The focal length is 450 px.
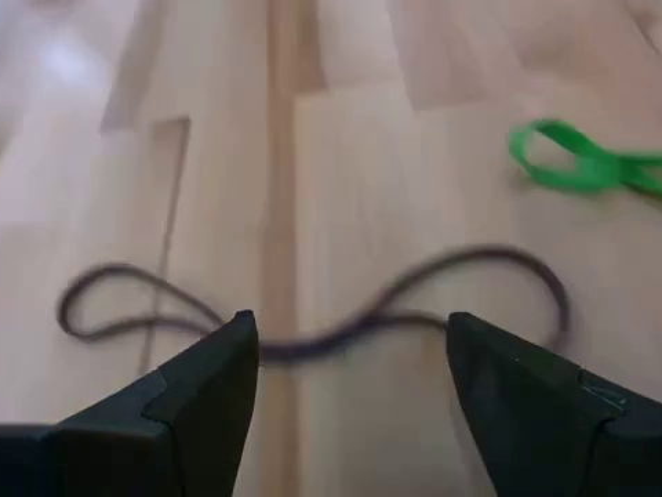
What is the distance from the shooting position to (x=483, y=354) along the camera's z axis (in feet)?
0.29

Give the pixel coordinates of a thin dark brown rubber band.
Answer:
(331, 340)

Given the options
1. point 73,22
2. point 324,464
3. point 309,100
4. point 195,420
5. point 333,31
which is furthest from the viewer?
point 73,22

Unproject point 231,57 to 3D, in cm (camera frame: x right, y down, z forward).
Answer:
(-4.6, -8.7, 20.3)

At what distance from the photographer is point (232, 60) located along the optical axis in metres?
0.20

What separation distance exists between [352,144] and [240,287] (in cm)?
6.5

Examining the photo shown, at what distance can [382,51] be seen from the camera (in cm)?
18.7

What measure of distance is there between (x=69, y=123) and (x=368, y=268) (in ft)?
0.51

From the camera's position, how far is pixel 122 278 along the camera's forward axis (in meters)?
0.14

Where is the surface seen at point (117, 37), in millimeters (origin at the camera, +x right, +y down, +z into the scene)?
(-112, -110, 229)

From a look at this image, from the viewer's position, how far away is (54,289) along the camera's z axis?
0.14 meters

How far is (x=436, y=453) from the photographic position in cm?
10.2

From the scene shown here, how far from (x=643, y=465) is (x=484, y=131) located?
0.399 feet

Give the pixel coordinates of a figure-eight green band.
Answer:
[621,163]

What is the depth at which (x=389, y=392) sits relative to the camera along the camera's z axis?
4.37 inches

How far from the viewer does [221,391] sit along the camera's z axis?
0.251 feet

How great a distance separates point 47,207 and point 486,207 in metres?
0.16

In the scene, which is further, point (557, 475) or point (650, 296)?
point (650, 296)

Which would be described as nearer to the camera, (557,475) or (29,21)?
(557,475)
